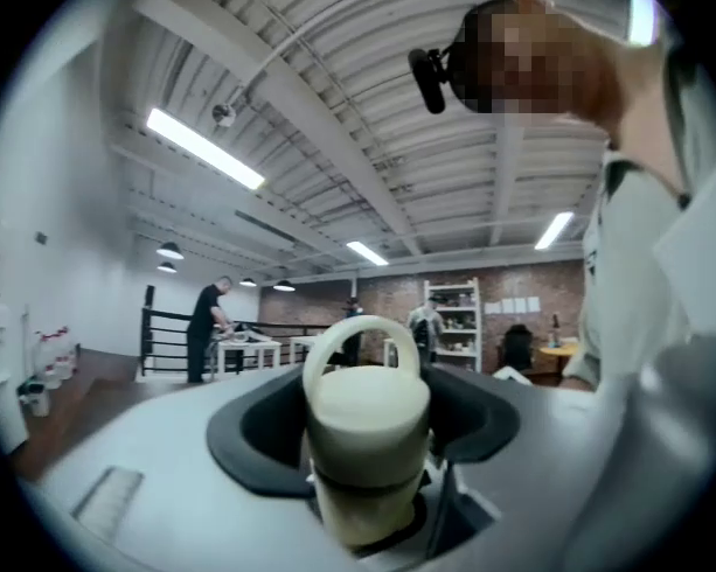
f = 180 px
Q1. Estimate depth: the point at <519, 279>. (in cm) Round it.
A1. 291 cm.

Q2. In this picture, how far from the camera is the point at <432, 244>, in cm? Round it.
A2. 375 cm.

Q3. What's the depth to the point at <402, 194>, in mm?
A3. 2352 mm.

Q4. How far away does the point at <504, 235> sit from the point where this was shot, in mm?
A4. 2803 mm.

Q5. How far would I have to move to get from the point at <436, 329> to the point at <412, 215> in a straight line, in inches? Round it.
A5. 78 in.

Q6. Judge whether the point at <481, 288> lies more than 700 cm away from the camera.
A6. No.

